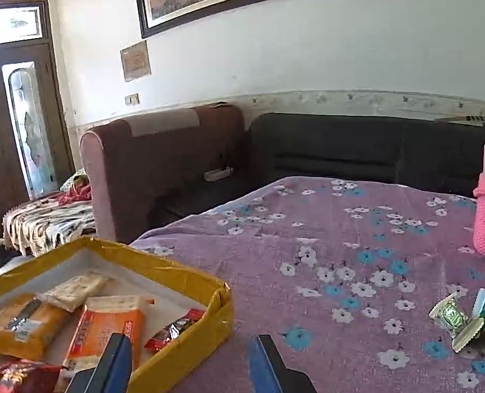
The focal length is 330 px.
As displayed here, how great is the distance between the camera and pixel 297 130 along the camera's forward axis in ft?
5.467

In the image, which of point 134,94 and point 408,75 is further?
point 134,94

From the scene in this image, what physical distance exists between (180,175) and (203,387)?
4.817ft

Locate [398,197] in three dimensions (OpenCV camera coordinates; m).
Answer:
(0.306, -0.010, 0.598)

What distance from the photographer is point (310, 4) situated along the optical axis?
161.1 cm

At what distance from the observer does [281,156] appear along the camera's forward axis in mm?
1692

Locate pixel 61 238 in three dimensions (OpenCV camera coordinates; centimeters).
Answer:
(-104.2, 21.6, 169.6)

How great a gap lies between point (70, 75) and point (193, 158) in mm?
2236

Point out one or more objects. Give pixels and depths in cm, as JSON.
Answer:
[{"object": "yellow tray", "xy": [180, 355], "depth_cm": 20.7}, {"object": "tabletop", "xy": [341, 221], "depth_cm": 51.6}, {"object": "sofa", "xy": [341, 144], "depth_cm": 153.4}]

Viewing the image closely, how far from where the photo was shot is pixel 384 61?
151.2cm

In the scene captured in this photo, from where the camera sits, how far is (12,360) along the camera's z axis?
0.201 m

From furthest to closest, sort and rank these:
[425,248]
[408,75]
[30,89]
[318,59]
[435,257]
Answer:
[30,89], [318,59], [408,75], [425,248], [435,257]

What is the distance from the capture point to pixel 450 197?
22.28 inches

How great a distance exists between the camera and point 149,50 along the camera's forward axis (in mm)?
2309

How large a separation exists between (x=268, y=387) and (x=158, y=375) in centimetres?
13.7

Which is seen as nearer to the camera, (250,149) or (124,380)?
(124,380)

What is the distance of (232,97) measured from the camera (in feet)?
6.811

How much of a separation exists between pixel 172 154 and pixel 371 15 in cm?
129.3
